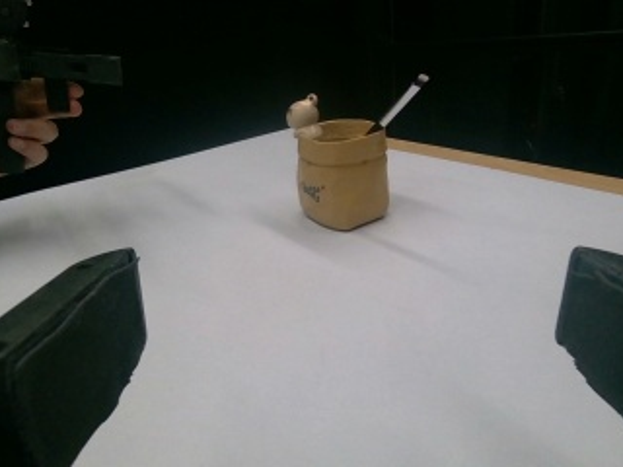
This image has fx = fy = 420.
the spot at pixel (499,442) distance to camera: 0.167 m
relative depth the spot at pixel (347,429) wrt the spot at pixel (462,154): -0.392 m
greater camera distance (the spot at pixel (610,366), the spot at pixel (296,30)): The spot at pixel (296,30)
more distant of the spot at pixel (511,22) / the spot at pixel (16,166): The spot at pixel (511,22)
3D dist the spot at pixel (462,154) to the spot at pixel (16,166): 0.513 m
